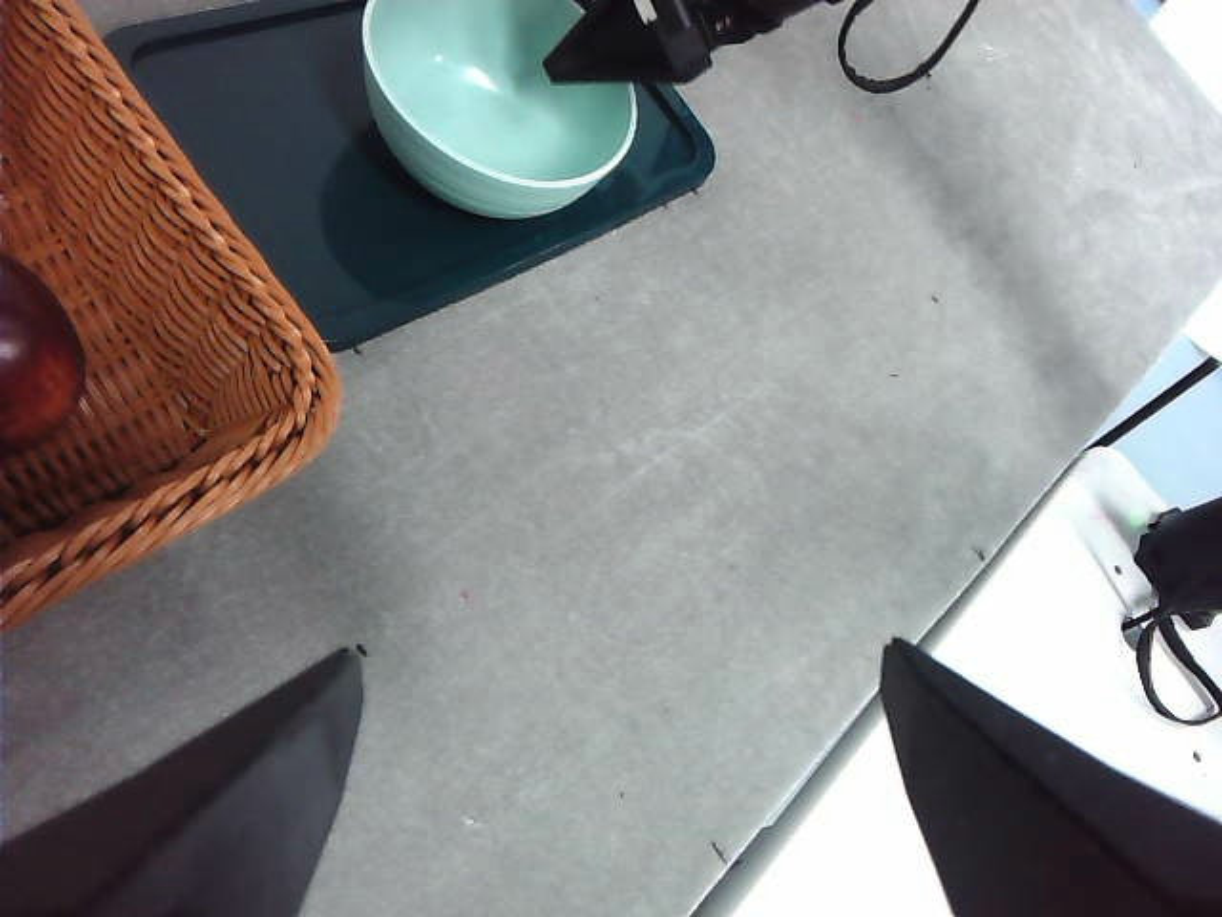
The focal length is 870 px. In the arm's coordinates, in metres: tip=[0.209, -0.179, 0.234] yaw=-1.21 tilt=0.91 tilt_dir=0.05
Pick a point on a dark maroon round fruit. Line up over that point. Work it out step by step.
Dark maroon round fruit: at (29, 362)
Going straight down, the gripper lands at: (401, 824)
Error right in the image ≈ -0.128 m
Error up in the image ≈ 0.110 m
Image right, in the arm's axes = (cos(yaw), sin(yaw)) = (cos(-1.21), sin(-1.21)) = (0.353, -0.936)
Image up, in the arm's axes = (-sin(yaw), cos(yaw)) = (0.936, 0.353)
Move = error right × image right + error up × image up = -0.128 × (0.353, -0.936) + 0.110 × (0.936, 0.353) = (0.058, 0.159) m
Target = tip + move = (0.209, -0.179) + (0.058, 0.159) = (0.267, -0.020) m
Length of the move = √(0.058² + 0.159²) = 0.169 m
Lined up before moving (within 0.02 m)? 0.169 ≥ 0.02, so no
